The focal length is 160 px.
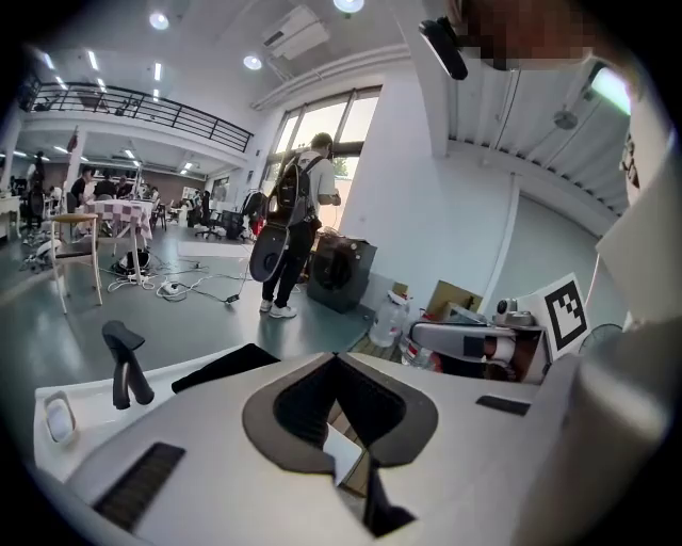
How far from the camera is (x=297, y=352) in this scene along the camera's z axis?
110.2 centimetres

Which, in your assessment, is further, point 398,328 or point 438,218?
point 438,218

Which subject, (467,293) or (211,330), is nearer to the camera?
(211,330)

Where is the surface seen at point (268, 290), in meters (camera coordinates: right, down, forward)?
(-0.644, 0.156, 1.389)

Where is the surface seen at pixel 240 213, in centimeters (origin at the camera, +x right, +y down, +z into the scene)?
(-300.2, -182.0, 429.9)

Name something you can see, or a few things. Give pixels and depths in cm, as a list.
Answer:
- black bag (224, 367): 29.8 cm

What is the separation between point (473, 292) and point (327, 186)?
82.50 inches

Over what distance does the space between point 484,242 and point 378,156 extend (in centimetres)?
201.1

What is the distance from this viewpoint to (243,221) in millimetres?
4282

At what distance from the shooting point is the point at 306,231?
3.928 ft

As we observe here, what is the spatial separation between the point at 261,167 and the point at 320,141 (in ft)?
14.410

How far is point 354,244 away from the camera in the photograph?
1.709 m

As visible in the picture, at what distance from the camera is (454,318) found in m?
1.379

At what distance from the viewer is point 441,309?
1.890 meters

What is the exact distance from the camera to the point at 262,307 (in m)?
1.410

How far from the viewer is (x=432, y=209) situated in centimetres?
191.0

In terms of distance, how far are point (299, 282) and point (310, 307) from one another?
796mm
